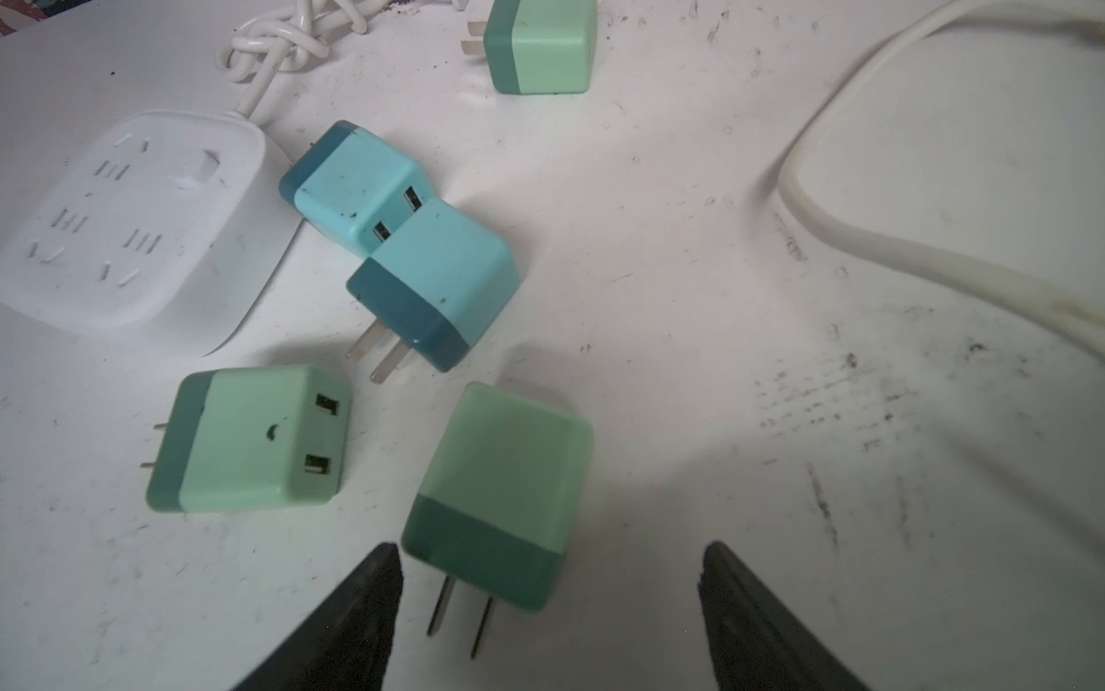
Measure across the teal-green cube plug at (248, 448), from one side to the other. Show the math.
True span ≈ 4.0 cm
Edges: (245, 368), (251, 508)
Apparent span = √((251 - 245)² + (508 - 368)²) = 140 px
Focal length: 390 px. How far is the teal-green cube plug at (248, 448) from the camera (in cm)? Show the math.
Depth = focal length · true span / apparent span = 390 · 4.0 / 140 = 11.1 cm
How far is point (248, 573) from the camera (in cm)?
12.7
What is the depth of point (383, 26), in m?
0.23
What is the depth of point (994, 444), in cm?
11.1
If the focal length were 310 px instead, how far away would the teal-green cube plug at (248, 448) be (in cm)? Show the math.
Depth = focal length · true span / apparent span = 310 · 4.0 / 140 = 8.9 cm
